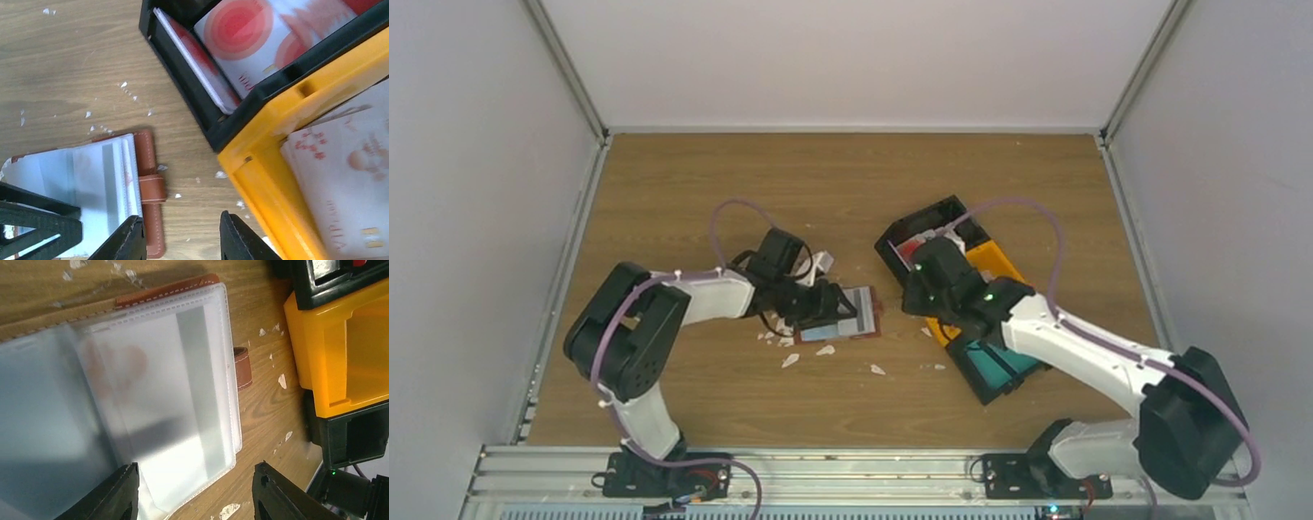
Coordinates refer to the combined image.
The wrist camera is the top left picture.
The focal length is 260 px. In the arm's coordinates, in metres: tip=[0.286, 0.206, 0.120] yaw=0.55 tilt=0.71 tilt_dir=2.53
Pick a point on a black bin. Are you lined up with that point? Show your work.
Black bin: pixel (187, 93)
Where the gripper would land if it went straight down: (230, 208)
Gap right in the picture: about -0.019 m
Gap up in the picture: about 0.080 m
Picture right, in the arm's axes = (cos(yaw), sin(yaw)) = (cos(0.55), sin(0.55)) = (0.853, 0.523)
Picture up, in the arm's axes = (-sin(yaw), cos(yaw)) = (-0.523, 0.853)
Move = gap right * picture right + gap up * picture up = -0.019 * (0.853, 0.523) + 0.080 * (-0.523, 0.853) = (-0.058, 0.058) m
Target = tip + move = (0.286, 0.206) + (-0.058, 0.058) = (0.228, 0.264) m
Distance to move = sqrt((-0.058)^2 + 0.058^2) = 0.082 m
Lined up (within 0.02 m)? 0.082 >= 0.02, so no
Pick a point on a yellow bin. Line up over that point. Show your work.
Yellow bin: pixel (281, 112)
Where the gripper would land if it went straight down: (230, 208)
Gap right in the picture: about 0.038 m
Gap up in the picture: about 0.049 m
Picture right, in the arm's axes = (cos(yaw), sin(yaw)) = (cos(0.55), sin(0.55)) = (0.853, 0.523)
Picture up, in the arm's axes = (-sin(yaw), cos(yaw)) = (-0.523, 0.853)
Move = gap right * picture right + gap up * picture up = 0.038 * (0.853, 0.523) + 0.049 * (-0.523, 0.853) = (0.007, 0.062) m
Target = tip + move = (0.286, 0.206) + (0.007, 0.062) = (0.293, 0.268) m
Distance to move = sqrt(0.007^2 + 0.062^2) = 0.062 m
Lined up to begin with (within 0.02 m)? 0.062 >= 0.02, so no
